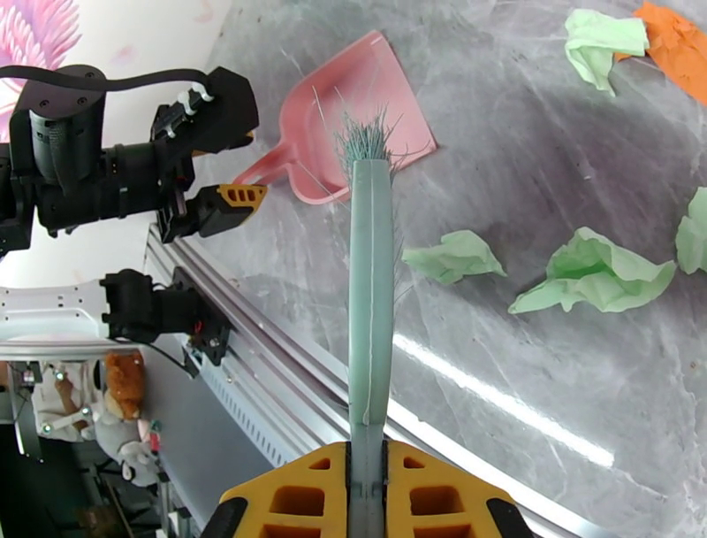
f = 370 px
Work out how far the paper scraps at <591, 278> is from the point at <145, 106>. In inches, please.

29.9

Can you estimate how far the point at <345, 510> is from the teal brush at <369, 292>? In inches, please.

1.8

How long would a straight line from the point at <197, 522> to the point at <86, 193> be? In inches, please.

26.8

What is the depth value of the teal brush at <369, 292>? In inches, please.

3.0

